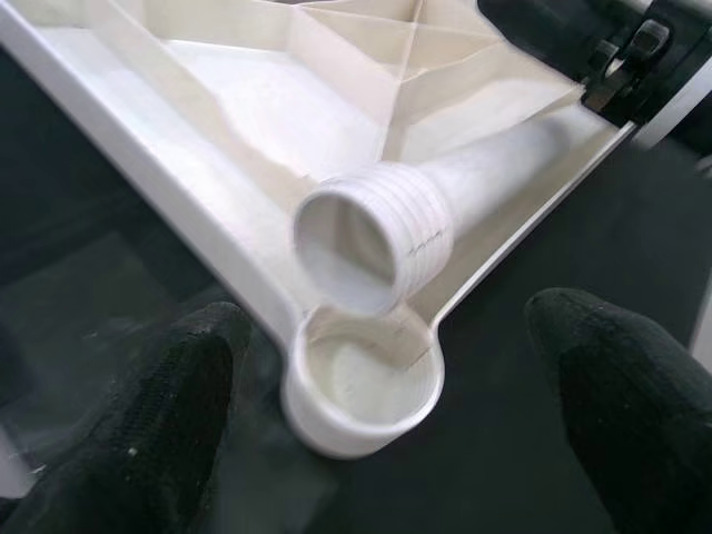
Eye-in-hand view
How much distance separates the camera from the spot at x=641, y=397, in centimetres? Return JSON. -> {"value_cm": 6.6}
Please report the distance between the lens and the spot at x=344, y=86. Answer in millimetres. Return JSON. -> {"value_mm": 302}
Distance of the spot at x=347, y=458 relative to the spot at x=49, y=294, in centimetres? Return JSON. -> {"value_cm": 13.7}
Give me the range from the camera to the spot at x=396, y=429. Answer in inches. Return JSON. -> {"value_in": 6.0}
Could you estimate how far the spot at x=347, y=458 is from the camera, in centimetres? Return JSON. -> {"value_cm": 17.4}
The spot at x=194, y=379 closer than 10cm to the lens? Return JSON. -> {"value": true}
